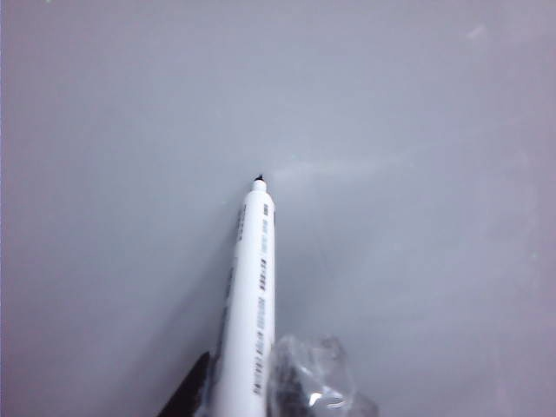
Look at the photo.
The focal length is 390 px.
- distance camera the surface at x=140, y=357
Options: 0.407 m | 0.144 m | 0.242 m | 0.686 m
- 0.242 m
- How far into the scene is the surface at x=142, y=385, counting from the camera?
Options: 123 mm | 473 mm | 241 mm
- 241 mm
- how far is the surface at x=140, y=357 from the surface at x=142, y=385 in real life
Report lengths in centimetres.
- 1.7 cm
